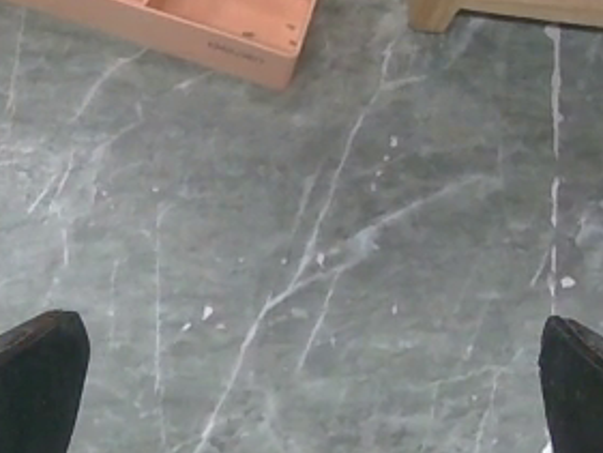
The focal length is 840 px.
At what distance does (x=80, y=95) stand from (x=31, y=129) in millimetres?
32

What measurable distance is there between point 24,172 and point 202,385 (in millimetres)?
145

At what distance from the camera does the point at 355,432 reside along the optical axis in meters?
0.436

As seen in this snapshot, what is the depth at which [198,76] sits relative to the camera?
47.7cm

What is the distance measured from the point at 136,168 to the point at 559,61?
266mm

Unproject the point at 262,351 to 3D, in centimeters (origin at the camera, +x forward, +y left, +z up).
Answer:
(44.0, 2.0, -6.5)

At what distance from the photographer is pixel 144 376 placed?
1.405ft

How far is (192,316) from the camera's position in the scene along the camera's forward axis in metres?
0.440

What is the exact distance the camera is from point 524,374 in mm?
458

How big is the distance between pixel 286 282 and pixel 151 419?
0.099m

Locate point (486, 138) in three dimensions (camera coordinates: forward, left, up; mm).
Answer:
(494, -110, 52)

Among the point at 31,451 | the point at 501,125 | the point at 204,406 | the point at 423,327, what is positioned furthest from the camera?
the point at 501,125

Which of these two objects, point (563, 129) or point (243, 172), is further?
point (563, 129)

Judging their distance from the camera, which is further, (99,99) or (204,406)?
(99,99)

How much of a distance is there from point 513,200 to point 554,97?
0.075m

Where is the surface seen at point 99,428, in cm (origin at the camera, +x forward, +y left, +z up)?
(41.8, 9.9, -10.0)

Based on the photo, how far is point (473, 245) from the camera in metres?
0.474

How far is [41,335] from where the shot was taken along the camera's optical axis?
13.4 cm

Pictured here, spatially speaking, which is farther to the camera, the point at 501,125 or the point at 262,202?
the point at 501,125

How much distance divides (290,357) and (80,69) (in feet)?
0.638

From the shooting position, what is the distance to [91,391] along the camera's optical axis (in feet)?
1.386

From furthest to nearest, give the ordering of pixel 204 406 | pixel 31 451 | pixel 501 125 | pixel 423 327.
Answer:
pixel 501 125, pixel 423 327, pixel 204 406, pixel 31 451

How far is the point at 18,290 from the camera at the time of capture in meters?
0.430
